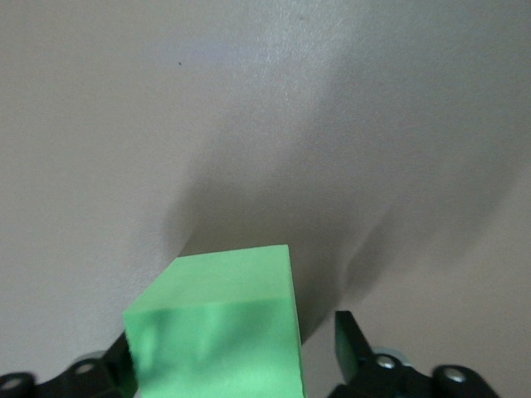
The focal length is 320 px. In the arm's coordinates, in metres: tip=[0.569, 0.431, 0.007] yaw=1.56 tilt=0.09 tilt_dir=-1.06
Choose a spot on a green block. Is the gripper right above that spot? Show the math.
Green block: pixel (212, 329)
Where the gripper would land: (248, 309)
Gap right in the image ~ -0.003 m
Gap up in the image ~ 0.026 m (measured in the arm's xy plane; from this camera angle, the point appears below the landing spot)
Image right, in the arm's axes = (cos(yaw), sin(yaw)) = (cos(1.56), sin(1.56)) = (0.011, 1.000)
Image up, in the arm's axes = (-sin(yaw), cos(yaw)) = (-1.000, 0.011)
Move = gap right * image right + gap up * image up = -0.003 * (0.011, 1.000) + 0.026 * (-1.000, 0.011) = (-0.026, -0.003) m
Target = tip + move = (0.569, 0.431) + (-0.026, -0.003) = (0.543, 0.428) m
Length of the move = sqrt((-0.026)**2 + (-0.003)**2) = 0.026 m
Lined up (within 0.02 m)? 0.026 >= 0.02, so no
